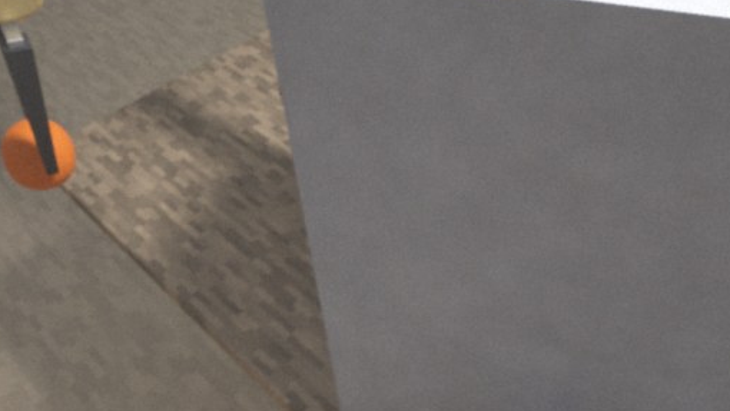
### Determine whether the surface at (x=427, y=92) or the surface at (x=338, y=388) is closer to the camera.
the surface at (x=427, y=92)

### Less than 0.2 metres from the camera: is that where the surface at (x=527, y=212) is? Write 1 for yes and 0 for no.
0

### I want to know how far the surface at (x=392, y=384) is from the camera.
0.637 metres

### Distance from camera to the surface at (x=348, y=371): does it exceed 0.5 metres? Write 1 for yes and 0 for no.
1

### Depth estimate for the surface at (x=364, y=390), please.
0.665 metres

